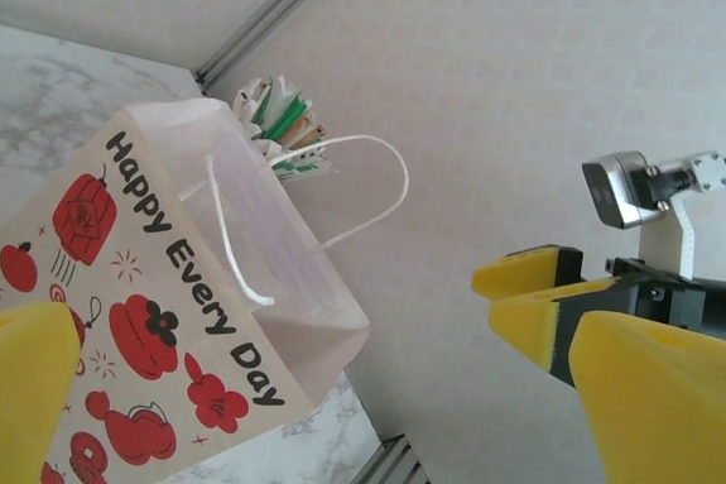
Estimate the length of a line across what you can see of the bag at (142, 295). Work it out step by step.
Actual size ≈ 20.5 cm
Edges: (64, 166), (233, 445)
Size in pixels = sqrt((233 - 64)^2 + (445 - 166)^2) = 326 px
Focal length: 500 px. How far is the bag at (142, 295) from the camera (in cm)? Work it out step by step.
Depth = focal length * actual size / size in pixels = 500 * 20.5 / 326 = 31.4 cm
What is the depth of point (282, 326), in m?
0.401
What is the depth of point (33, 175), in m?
0.534
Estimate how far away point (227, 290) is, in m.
0.282
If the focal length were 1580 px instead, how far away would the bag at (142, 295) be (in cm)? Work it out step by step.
Depth = focal length * actual size / size in pixels = 1580 * 20.5 / 326 = 99.4 cm
